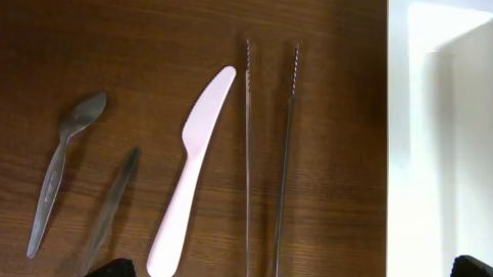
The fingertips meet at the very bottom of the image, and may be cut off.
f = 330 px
### If the gripper moves 20 inches in the direction it points, is it still short of the metal spoon at (83, 116), or not?
no

### How far must the fingertips go to be at the white plastic knife at (203, 117), in inches? Round it.
8 inches

### How close are the fingertips to the long metal knife at (101, 229), distance-wise, in inches? Round it.
8 inches

### What's the horizontal offset of the metal spoon at (83, 116) from the tool tip in this view, in inches? Round it.
6 inches to the left

